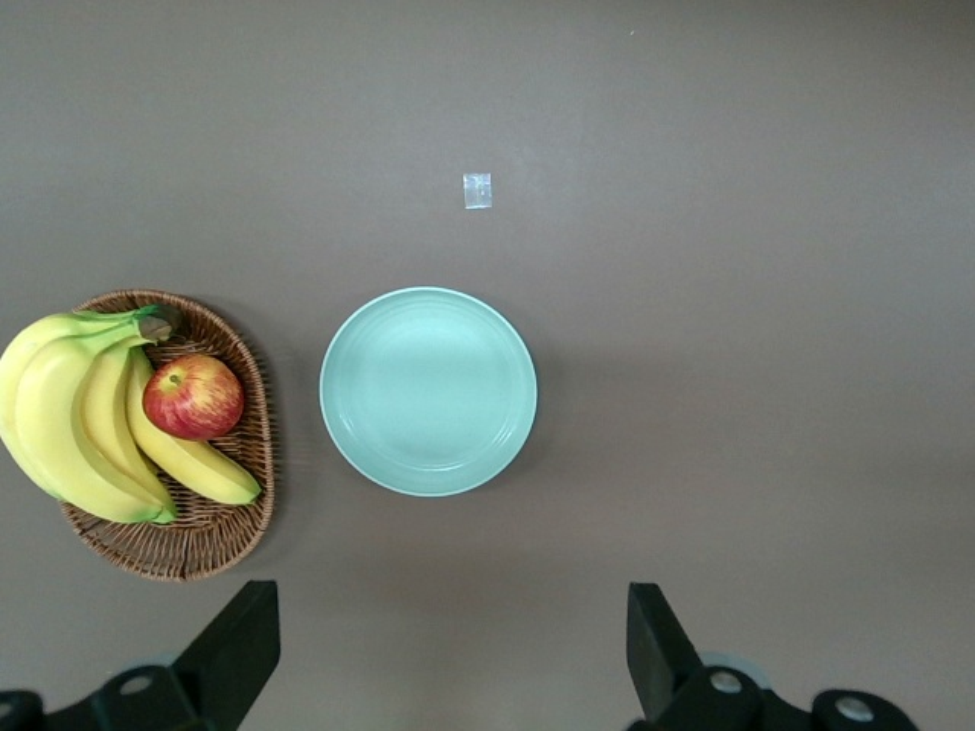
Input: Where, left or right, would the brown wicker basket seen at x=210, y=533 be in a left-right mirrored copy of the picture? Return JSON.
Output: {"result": "right"}
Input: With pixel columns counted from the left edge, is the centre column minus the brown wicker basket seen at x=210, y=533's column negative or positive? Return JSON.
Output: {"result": "positive"}
